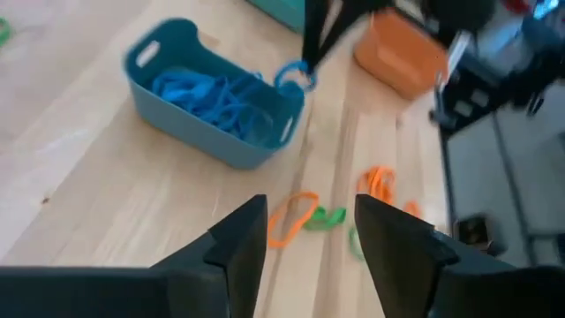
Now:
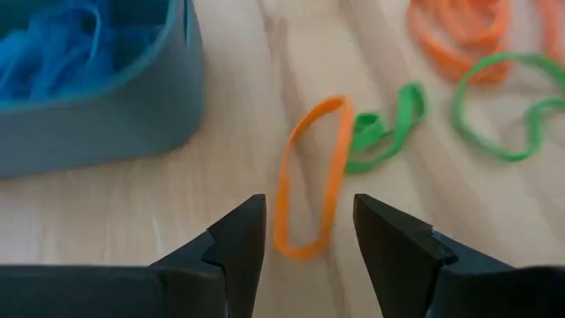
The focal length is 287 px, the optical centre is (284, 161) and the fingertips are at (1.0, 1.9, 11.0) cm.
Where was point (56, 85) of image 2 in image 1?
[215, 118]
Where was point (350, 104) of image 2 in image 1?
[318, 200]
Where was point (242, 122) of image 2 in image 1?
[273, 178]
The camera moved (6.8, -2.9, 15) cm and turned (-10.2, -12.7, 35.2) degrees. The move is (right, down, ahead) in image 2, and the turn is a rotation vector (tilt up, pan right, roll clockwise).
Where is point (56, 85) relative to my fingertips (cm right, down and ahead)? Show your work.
Match in image 1: (215, 118)
Lens distortion: small
Without the rotation = (215, 118) rotated by (10.2, 12.7, -35.2) degrees = (248, 99)
Shift in x = 248 − 56 = 192 px
Pixels from centre = 248 − 284 = -36 px
Depth = (focal length × move right − pixels from centre × move ahead) / shift = (287 × 6.8 − (-36) × 15) / 192 = (1951.6 − (-540)) / 192 = 2491.6 / 192 = 13.0 cm
Right of the camera ≈ -10.5 cm
Down from the camera ≈ -3.5 cm
Offset = (right, down, depth) − fingertips = (-10.5, -3.5, 13.0) − (1.0, 1.9, 11.0) = (-11.5, -5.4, 2.0) cm
Between the fingers? no
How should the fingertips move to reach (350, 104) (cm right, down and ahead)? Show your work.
Match in image 1: (318, 200)
Lens distortion: small
Without the rotation = (318, 200) rotated by (10.2, 12.7, -35.2) degrees = (383, 104)
Shift in x = 383 − 350 = 33 px
Pixels from centre = 383 − 284 = 99 px
Depth = (focal length × move right − pixels from centre × move ahead) / shift = (287 × 6.8 − 99 × 15) / 33 = (1951.6 − 1485) / 33 = 466.6 / 33 = 14.1 cm
Right of the camera = (x − centre x) × depth / focal length = (350 − 284) × 14.1 / 287 = 3.2 cm
Down from the camera = (y − centre y) × depth / focal length = (104 − 161) × 14.1 / 287 = -2.8 cm
Offset = (right, down, depth) − fingertips = (3.2, -2.8, 14.1) − (1.0, 1.9, 11.0) = (2.2, -4.7, 3.1) cm
Between the fingers? no
